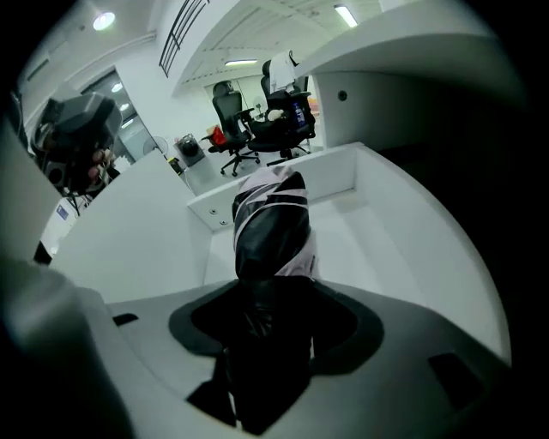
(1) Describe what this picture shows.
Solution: A wide-angle wrist view shows a gripper in front of an open white compartment, with a bright room behind it.
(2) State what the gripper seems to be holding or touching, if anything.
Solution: Seemingly a black and pale wrapped item
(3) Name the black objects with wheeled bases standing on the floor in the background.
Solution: They are office chairs.
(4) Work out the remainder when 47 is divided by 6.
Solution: The remainder is 5.
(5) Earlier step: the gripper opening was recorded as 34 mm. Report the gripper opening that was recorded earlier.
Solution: The gripper opening was recorded as 34 mm.
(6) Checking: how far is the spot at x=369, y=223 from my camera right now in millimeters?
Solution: 158 millimetres
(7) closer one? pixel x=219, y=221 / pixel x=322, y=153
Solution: pixel x=322, y=153
